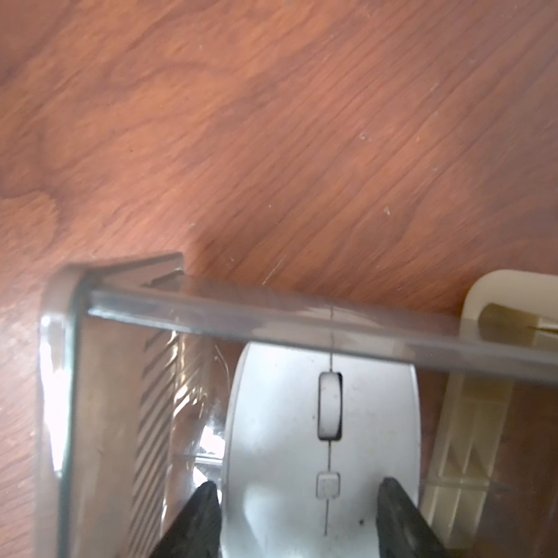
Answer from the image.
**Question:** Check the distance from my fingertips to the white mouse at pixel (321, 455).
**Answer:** Roughly 1.5 centimeters.

